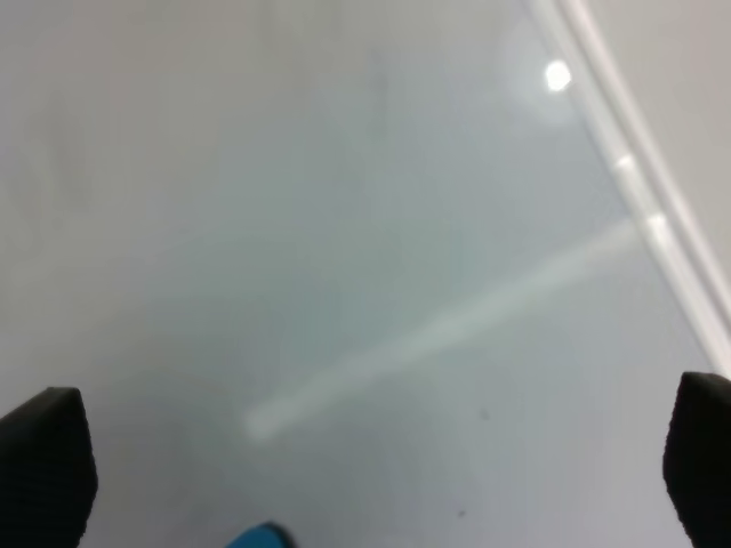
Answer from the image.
Roughly how far is the point at (x=398, y=275) from the point at (x=127, y=143) in the actual scene? Tell me briefly. Taking depth into account, the point at (x=398, y=275) and the point at (x=127, y=143) are 0.151 m apart.
How far is the point at (x=719, y=67) located from the point at (x=313, y=484)? Tell me briefly. distance from the point at (x=719, y=67) to the point at (x=313, y=484) is roughly 0.233 m
What's the distance to the point at (x=398, y=275) from the camera position? Tell me briefly. The camera is separated from the point at (x=398, y=275) by 0.291 m.
